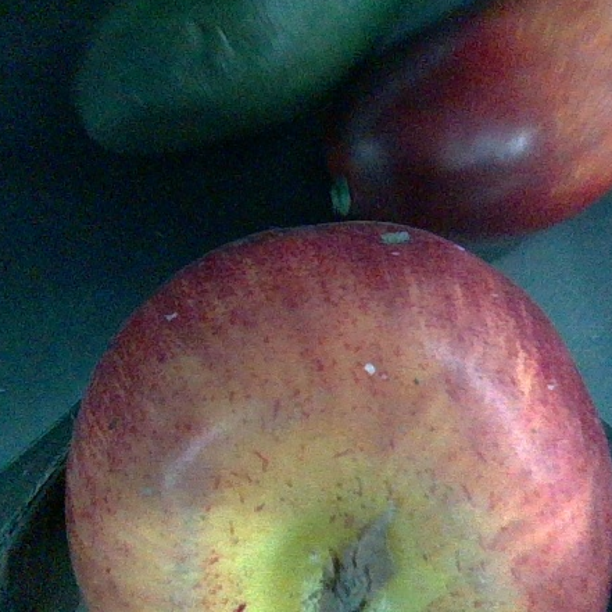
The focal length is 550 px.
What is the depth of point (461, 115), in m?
0.12
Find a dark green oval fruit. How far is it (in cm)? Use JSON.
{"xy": [218, 39], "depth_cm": 12.7}
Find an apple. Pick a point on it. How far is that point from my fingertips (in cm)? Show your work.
Where the fingertips would meet: at (324, 410), depth: about 10.0 cm
Apple: at (339, 421), depth: about 5.6 cm
Ahead = object depth - fingertip depth = 5.6 - 10.0 = -4.4 cm
Right of the fingertips: about -0.2 cm
Down from the fingertips: about -0.9 cm
Total distance = sqrt(ahead^2 + right^2 + down^2) = sqrt((-4.4)^2 + (-0.2)^2 + (-0.9)^2) = 4.5 cm
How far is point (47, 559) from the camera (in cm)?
7.2
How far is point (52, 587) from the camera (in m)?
0.07
